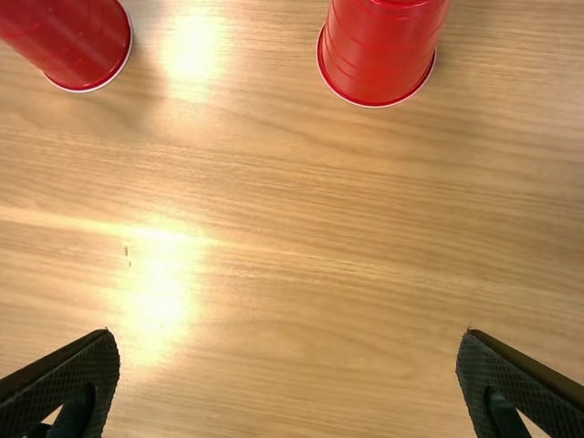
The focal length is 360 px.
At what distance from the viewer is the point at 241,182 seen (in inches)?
12.02

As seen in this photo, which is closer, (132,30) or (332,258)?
(332,258)

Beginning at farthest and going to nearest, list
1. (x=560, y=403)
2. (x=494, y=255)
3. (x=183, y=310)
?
(x=183, y=310) → (x=494, y=255) → (x=560, y=403)

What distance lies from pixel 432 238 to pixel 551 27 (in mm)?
194

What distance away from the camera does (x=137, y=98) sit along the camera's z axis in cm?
31.7

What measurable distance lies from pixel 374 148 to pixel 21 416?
0.912 ft

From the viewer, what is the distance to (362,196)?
295 mm

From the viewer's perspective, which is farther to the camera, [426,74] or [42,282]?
[42,282]

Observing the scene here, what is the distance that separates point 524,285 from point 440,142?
0.132 metres

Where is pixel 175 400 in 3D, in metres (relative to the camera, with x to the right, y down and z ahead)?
(-0.097, 0.157, 0.307)

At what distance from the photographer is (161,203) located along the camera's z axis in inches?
12.30

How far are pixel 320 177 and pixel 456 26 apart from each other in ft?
0.549

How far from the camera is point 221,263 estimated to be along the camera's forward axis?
12.04 inches

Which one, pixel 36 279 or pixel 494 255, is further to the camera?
pixel 36 279

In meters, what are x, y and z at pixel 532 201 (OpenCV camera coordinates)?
(0.197, -0.016, 0.281)

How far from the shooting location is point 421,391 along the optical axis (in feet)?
0.940

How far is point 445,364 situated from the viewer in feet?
0.935

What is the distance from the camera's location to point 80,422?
0.265 ft

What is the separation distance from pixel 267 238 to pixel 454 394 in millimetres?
198

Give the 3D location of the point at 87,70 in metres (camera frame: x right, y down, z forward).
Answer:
(-0.172, -0.130, 0.303)

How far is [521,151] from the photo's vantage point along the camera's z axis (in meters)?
0.282

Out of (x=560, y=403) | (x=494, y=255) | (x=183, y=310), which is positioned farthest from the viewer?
(x=183, y=310)

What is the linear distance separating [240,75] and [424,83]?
156mm
